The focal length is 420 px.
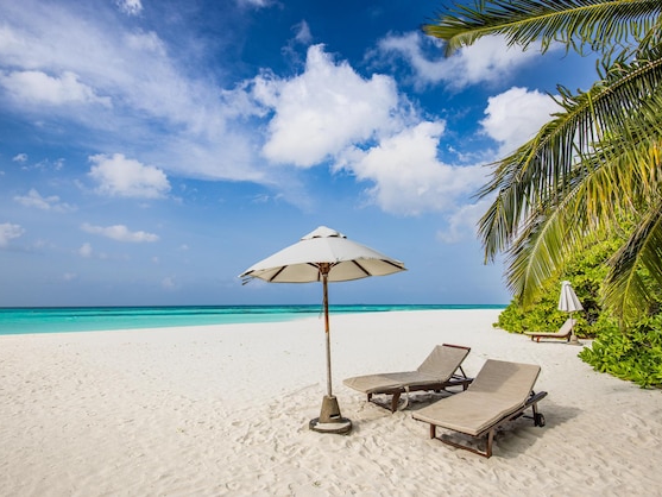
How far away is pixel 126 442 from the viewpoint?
15.5 ft

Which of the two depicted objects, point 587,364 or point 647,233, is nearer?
point 647,233

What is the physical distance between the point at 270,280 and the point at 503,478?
12.0ft

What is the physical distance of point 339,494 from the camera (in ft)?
11.9

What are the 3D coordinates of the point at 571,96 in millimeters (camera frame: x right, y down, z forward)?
(2117, -1338, 3787)

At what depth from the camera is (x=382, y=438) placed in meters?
4.85

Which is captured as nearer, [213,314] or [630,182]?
[630,182]

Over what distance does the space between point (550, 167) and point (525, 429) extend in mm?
3143

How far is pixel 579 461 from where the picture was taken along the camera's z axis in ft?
13.9

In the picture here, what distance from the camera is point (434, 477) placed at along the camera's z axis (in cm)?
392

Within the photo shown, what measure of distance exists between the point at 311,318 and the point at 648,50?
1222 inches

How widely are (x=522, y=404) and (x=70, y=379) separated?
26.1ft

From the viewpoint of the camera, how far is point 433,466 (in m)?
4.13

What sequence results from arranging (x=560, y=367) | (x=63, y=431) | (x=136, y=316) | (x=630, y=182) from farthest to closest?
(x=136, y=316) → (x=560, y=367) → (x=63, y=431) → (x=630, y=182)

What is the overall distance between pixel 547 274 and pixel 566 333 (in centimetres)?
932

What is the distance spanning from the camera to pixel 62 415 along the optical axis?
5.79m

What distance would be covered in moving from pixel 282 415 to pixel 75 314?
170 feet

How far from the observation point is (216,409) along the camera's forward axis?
6039 millimetres

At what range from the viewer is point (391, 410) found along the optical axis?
18.6 ft

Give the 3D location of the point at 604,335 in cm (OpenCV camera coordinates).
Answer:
(516, 165, 812)

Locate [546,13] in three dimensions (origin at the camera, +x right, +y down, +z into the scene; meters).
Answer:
(2.11, -2.31, 4.22)

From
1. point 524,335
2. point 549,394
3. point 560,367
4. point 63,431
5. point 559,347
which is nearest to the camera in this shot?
point 63,431
